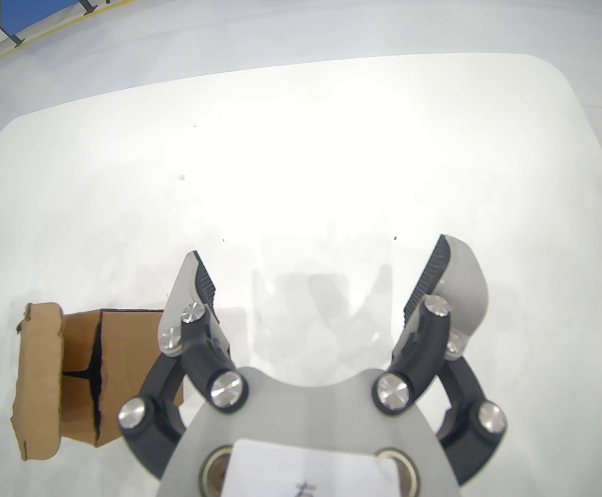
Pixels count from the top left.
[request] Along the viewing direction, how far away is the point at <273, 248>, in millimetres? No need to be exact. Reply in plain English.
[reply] 227 millimeters or so.
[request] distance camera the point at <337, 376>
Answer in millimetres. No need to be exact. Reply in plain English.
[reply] That's 185 millimeters.
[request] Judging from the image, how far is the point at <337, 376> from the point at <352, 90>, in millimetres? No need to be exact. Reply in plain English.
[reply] 322 millimeters or so.
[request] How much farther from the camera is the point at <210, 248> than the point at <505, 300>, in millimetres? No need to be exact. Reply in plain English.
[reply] Depth difference is 48 millimeters.
